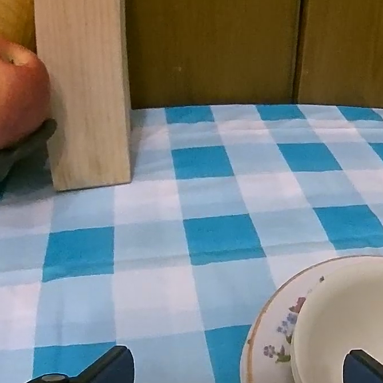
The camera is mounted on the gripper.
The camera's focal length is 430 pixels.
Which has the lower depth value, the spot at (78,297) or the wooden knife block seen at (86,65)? That's the spot at (78,297).
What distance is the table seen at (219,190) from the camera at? Estimated at 37.7 centimeters.
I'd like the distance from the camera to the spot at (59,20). Somewhere near 32.0 centimeters.
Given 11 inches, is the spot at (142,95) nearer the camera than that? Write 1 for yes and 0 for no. 0
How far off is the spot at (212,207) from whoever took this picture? It's 35.8 centimeters away.
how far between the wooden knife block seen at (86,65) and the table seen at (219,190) About 15.9 centimeters apart.
